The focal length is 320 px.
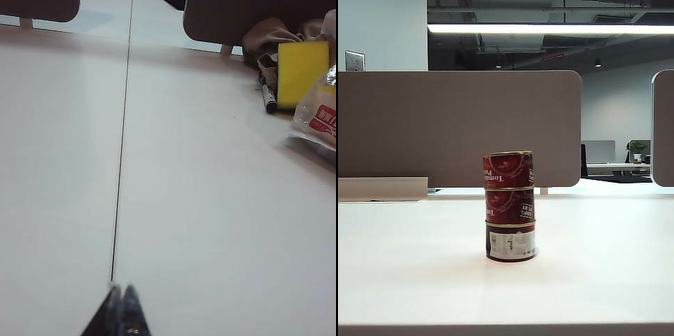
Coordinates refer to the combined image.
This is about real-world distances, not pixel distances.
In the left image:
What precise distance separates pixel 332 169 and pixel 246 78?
0.267m

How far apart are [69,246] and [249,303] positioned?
0.450 ft

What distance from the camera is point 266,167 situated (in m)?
0.369

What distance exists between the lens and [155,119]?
0.414 m

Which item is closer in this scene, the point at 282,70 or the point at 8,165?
the point at 8,165

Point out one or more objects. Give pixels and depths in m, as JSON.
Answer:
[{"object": "yellow sponge", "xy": [301, 72], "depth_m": 0.481}]

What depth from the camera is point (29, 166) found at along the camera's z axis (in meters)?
0.301

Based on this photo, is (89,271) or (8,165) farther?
(8,165)

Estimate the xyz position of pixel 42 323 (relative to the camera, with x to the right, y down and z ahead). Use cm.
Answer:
(-7.6, 9.5, 19.2)

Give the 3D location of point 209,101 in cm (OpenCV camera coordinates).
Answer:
(6.2, -10.1, 48.6)

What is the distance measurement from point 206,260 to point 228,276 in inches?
0.79

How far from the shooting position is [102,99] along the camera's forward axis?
434 millimetres

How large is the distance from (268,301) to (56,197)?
0.618 feet

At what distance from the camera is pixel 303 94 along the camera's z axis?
1.557 feet

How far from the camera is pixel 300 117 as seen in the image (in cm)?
40.3

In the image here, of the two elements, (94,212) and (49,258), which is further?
(94,212)

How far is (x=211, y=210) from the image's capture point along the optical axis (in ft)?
0.973

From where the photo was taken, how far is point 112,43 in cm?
62.1
